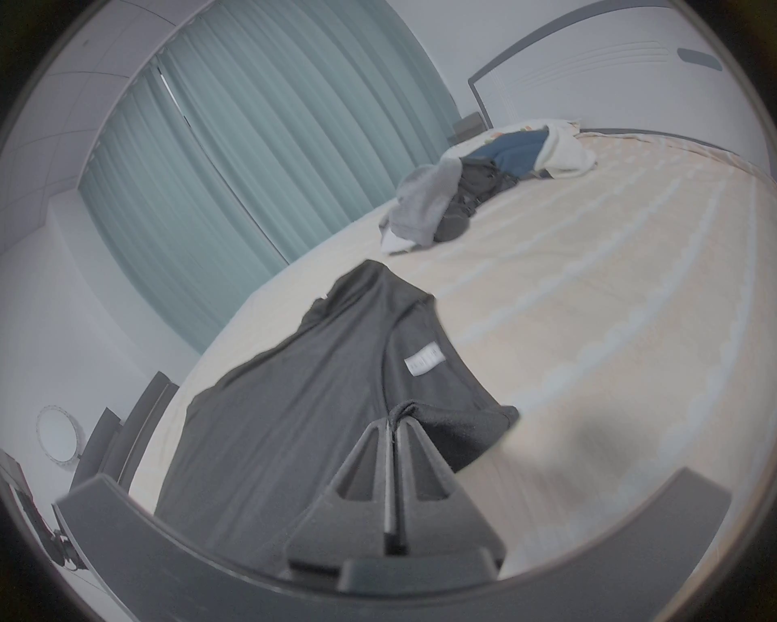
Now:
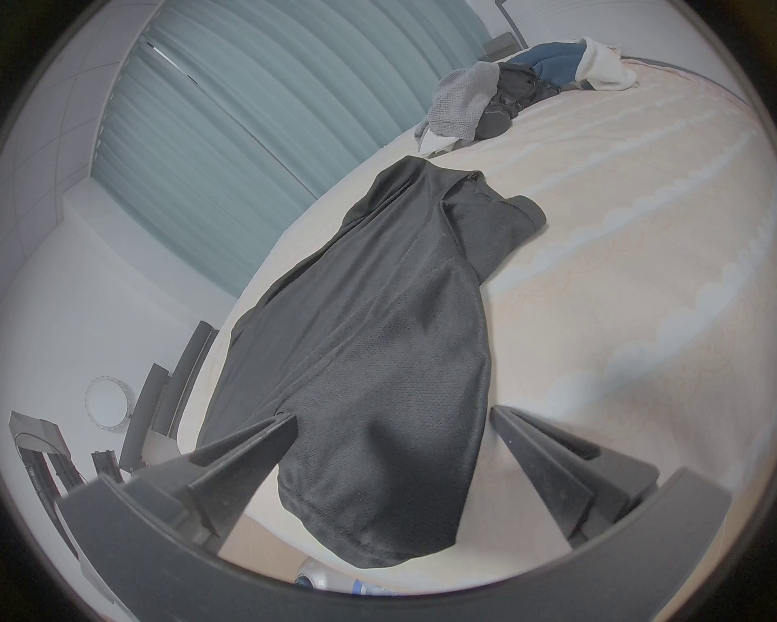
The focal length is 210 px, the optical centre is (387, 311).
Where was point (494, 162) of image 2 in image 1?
[447, 280]
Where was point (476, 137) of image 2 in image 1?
[434, 241]
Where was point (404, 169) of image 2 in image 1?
[362, 275]
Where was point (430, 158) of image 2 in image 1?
[389, 259]
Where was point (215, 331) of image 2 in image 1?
[172, 386]
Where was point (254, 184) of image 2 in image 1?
[228, 241]
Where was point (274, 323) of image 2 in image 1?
[230, 418]
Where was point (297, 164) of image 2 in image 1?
[272, 227]
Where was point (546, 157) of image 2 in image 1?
[497, 281]
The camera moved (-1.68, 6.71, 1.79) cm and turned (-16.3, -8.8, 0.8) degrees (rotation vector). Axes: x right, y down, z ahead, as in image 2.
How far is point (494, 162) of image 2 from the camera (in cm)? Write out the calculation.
Same point in image 1: (447, 280)
Lens distortion: too large to triangulate
Estimated depth ≈ 19.8 cm
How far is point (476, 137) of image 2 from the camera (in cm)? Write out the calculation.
Same point in image 1: (434, 241)
Lens distortion: too large to triangulate
Estimated depth ≈ 26.6 cm
